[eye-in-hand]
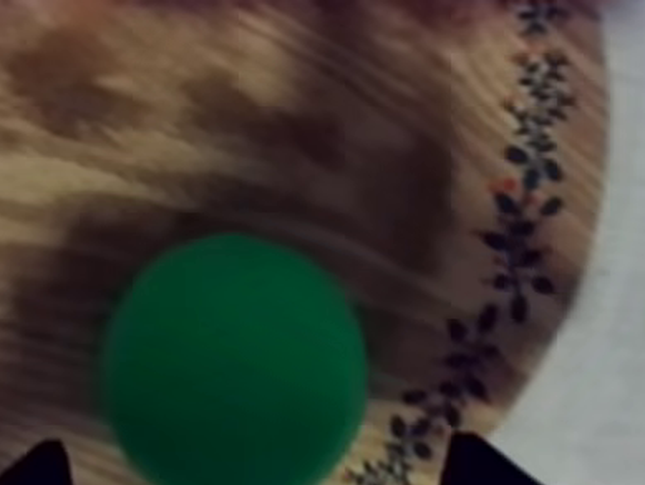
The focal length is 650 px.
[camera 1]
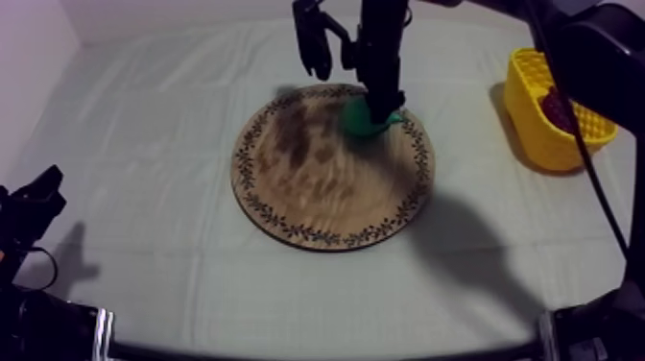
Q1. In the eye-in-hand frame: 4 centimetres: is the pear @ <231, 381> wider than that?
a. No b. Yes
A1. b

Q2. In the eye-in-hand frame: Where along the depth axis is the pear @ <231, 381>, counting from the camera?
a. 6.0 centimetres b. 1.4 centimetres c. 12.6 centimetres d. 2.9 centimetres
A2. c

